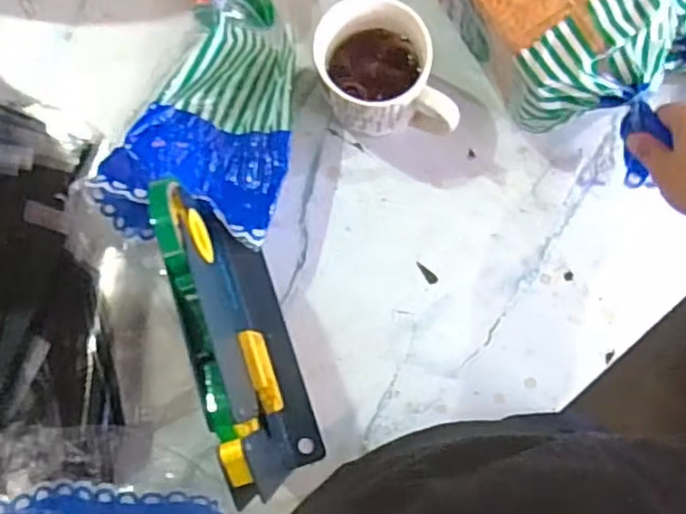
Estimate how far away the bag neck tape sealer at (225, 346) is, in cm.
47.5
